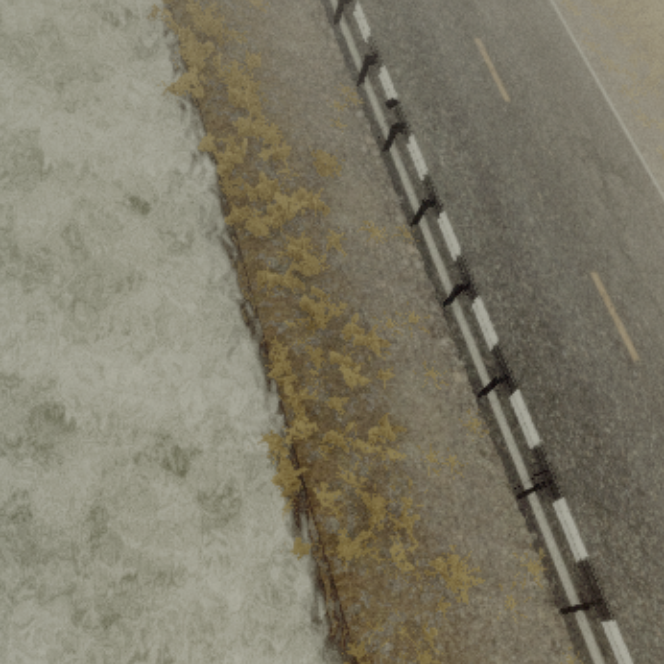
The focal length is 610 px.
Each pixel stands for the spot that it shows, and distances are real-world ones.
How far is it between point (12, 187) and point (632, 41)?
17.9 m

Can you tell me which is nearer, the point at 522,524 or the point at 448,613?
the point at 448,613

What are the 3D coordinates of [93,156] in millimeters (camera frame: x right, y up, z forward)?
(-4479, 3343, 12855)

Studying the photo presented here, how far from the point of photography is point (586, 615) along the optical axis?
376 inches

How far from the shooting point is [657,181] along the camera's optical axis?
15531 millimetres

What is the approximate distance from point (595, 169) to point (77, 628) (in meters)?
14.4

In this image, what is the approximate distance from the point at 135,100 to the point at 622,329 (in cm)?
1134

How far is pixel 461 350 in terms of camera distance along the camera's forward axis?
461 inches

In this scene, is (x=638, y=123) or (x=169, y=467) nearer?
(x=169, y=467)

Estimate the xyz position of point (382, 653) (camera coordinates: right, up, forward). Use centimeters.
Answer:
(80, -485, 897)

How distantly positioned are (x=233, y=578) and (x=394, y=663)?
2.77 metres

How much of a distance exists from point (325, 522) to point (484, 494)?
285 centimetres

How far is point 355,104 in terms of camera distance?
1431 centimetres

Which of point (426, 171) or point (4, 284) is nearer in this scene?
point (4, 284)

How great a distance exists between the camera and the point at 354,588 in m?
9.39

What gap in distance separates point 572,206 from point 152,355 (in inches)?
388

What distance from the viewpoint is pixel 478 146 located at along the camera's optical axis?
47.1 ft

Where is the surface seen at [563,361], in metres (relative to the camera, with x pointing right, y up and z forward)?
(4.72, -0.62, 11.87)

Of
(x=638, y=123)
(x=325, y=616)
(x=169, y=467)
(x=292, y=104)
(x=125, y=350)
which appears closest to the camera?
(x=325, y=616)

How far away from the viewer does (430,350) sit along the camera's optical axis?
11.7 m

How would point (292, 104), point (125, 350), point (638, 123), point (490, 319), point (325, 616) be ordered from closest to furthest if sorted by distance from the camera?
point (325, 616), point (125, 350), point (490, 319), point (292, 104), point (638, 123)

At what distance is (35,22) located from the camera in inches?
560

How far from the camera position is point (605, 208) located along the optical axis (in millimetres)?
14343
